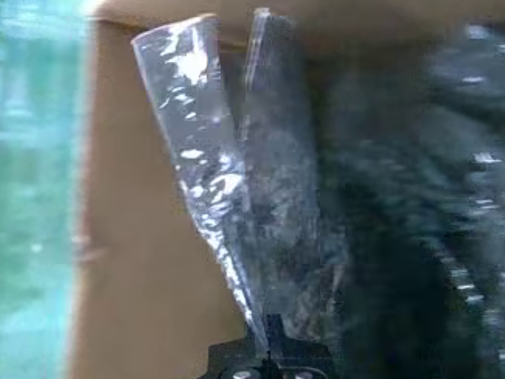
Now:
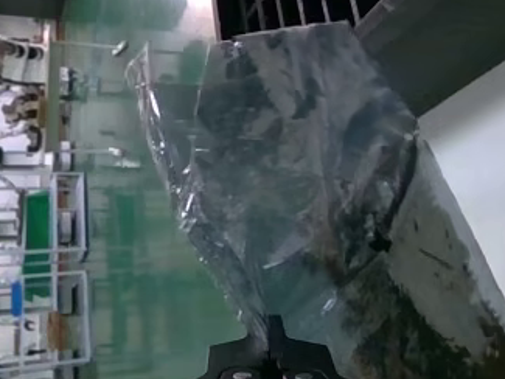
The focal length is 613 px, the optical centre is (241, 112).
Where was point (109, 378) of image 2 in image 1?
out of view
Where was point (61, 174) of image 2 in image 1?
out of view
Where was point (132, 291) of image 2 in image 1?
out of view
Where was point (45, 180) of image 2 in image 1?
out of view
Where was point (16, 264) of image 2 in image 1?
out of view
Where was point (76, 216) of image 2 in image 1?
out of view
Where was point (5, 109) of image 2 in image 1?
out of view
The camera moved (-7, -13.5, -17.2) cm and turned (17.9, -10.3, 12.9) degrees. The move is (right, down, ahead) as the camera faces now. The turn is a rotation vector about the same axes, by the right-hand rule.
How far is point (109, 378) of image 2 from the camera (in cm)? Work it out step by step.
Same point in image 1: out of view, so can't triangulate
Depth ≈ 531.4 cm
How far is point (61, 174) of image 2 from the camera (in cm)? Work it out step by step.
Same point in image 1: out of view, so can't triangulate
Depth ≈ 665.1 cm
